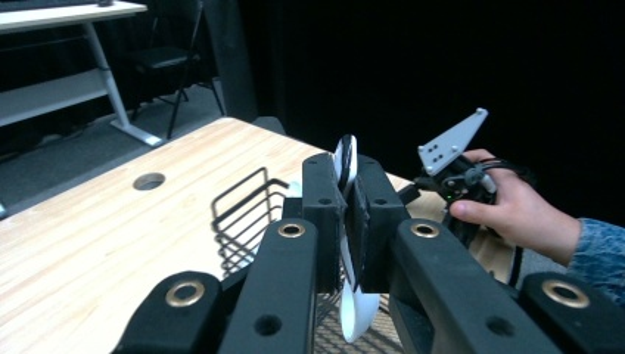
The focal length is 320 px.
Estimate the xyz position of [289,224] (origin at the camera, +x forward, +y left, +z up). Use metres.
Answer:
(0.075, 0.005, -0.011)

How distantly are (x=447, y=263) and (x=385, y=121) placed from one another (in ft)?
3.885

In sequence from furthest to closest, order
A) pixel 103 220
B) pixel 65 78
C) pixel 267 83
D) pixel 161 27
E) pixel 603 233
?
pixel 161 27, pixel 65 78, pixel 267 83, pixel 103 220, pixel 603 233

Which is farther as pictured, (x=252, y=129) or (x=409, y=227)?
(x=252, y=129)

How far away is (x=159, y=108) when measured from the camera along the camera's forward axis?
91.60 inches

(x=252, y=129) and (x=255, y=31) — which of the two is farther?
(x=255, y=31)

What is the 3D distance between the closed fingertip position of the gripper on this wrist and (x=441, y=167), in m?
0.271

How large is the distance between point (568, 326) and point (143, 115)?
8.363 feet

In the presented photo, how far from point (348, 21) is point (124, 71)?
5.679 feet

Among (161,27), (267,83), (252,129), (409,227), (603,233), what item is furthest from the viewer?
(161,27)

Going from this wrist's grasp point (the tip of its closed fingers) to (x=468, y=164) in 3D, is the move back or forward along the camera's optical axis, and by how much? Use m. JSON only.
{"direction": "forward", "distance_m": 0.238}

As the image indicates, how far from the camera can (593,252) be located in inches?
11.74

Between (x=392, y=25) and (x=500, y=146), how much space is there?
496mm

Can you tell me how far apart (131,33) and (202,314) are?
2.564m

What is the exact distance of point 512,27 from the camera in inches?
31.32

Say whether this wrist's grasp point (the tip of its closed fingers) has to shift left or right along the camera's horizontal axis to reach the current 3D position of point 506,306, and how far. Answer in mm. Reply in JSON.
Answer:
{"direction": "right", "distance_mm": 22}

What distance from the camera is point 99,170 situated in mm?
1718

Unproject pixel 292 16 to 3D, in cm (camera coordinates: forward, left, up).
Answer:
(129.0, 8.1, 64.8)

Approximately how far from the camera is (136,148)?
1.903 metres

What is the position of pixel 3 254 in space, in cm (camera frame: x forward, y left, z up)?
(40.1, 38.9, -9.7)

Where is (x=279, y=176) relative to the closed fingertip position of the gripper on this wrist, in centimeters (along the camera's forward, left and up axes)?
(42.3, 6.5, 0.4)

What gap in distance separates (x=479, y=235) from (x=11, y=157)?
2.394 metres

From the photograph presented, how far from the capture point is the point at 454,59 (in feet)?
3.029

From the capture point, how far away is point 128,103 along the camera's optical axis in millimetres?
2246

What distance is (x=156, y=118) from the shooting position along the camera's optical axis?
7.192ft

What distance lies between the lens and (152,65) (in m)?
1.785

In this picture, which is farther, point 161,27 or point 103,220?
point 161,27
